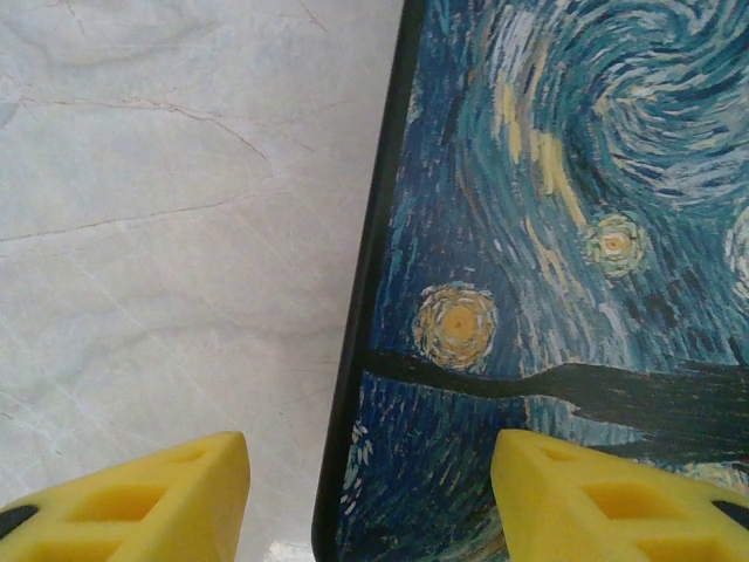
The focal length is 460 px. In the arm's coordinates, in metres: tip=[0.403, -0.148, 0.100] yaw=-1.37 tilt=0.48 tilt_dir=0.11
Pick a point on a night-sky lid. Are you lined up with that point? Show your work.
Night-sky lid: pixel (562, 234)
Going straight down, the gripper lands at: (371, 456)
Error right in the picture ≈ 0.037 m
Error up in the picture ≈ 0.043 m
Picture right, in the arm's axes = (cos(yaw), sin(yaw)) = (cos(-1.37), sin(-1.37)) = (0.199, -0.980)
Picture up, in the arm's axes = (-sin(yaw), cos(yaw)) = (0.980, 0.199)
Move = error right * picture right + error up * picture up = 0.037 * (0.199, -0.980) + 0.043 * (0.980, 0.199) = (0.050, -0.028) m
Target = tip + move = (0.403, -0.148) + (0.050, -0.028) = (0.453, -0.176) m
Length of the move = sqrt(0.050^2 + (-0.028)^2) = 0.057 m
Lined up (within 0.02 m)? 0.057 >= 0.02, so no
